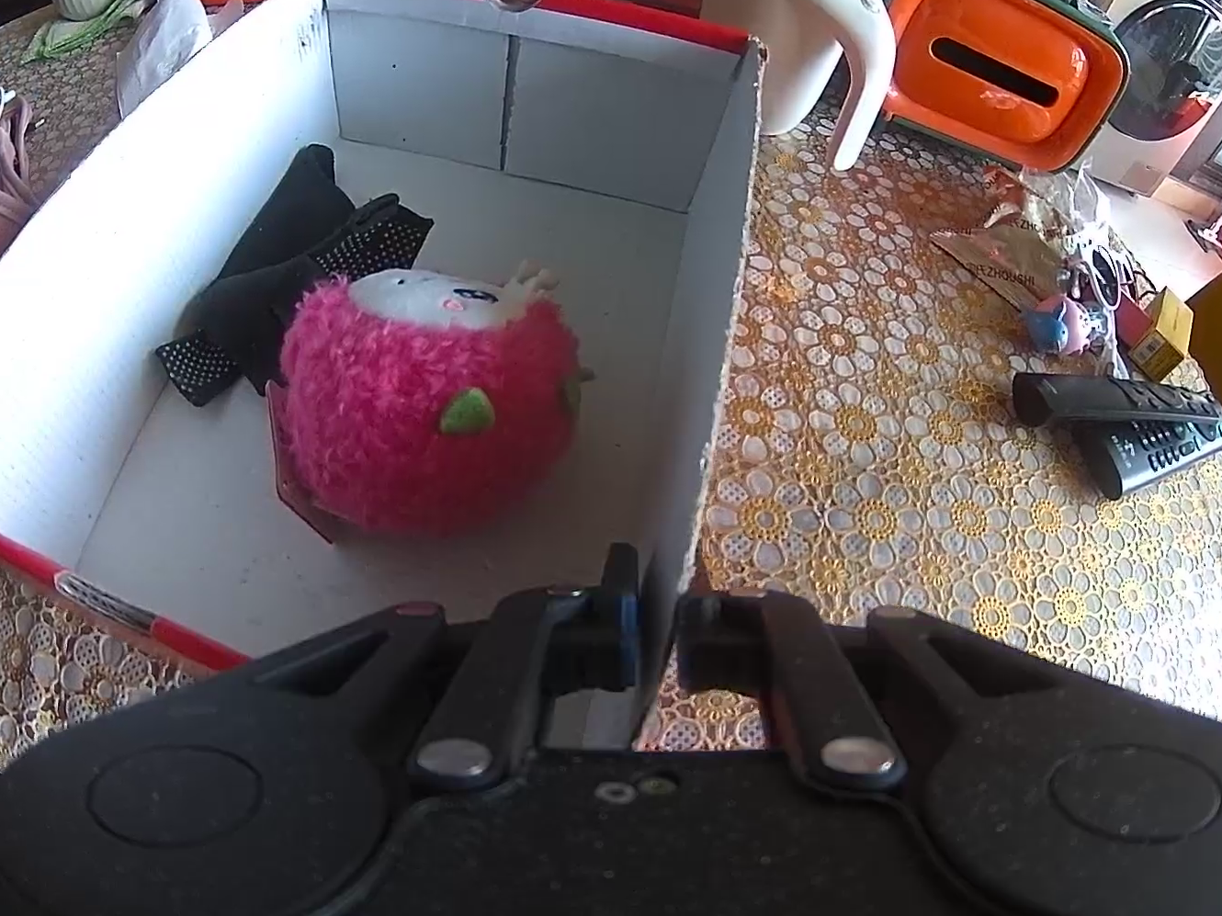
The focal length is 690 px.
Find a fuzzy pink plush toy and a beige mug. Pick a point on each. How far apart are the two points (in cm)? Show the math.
Fuzzy pink plush toy: pixel (424, 406), depth ≈ 16.8 cm
Beige mug: pixel (802, 20), depth ≈ 32.7 cm
Difference in the image plane ≈ 25.1 cm
Depth difference = 32.7 − 16.8 = 15.9 cm
Total distance = √(difference in the image plane² + depth difference²) = √(25.1² + 15.9²) = 29.7 cm
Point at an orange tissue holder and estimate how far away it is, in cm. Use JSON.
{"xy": [994, 77], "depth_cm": 38.8}
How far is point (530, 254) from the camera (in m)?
0.308
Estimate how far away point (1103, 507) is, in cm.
30.1
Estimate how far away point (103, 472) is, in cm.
19.7
